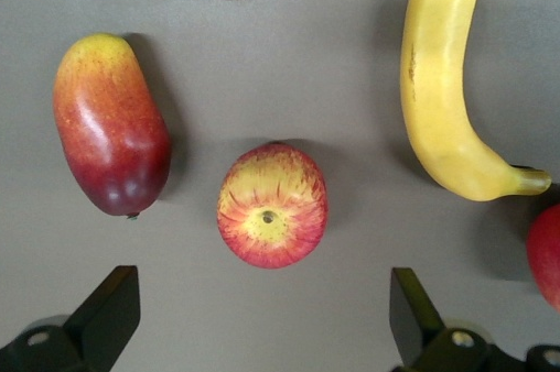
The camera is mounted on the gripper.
If the arm adds an item to the left end of the row formed by the banana and the red-yellow mango, which one does it go next to, the banana or the red-yellow mango?
1. the red-yellow mango 2. the banana
1.
True or false: from the camera, it is false that the apple is left of the red-yellow mango?
1. true 2. false
1.
If the photo is revealed on screen with an upward wipe, which of the red-yellow mango or the apple shows up first?
1. the apple 2. the red-yellow mango
1.
Suppose the picture is mirrored left-to-right. Is the apple then to the left or right of the banana?
1. left 2. right
2.
Suppose the wrist-camera picture is spun 180 degrees. Of the red-yellow mango or the apple, which ends up closer to the image's bottom?
1. the apple 2. the red-yellow mango
2.
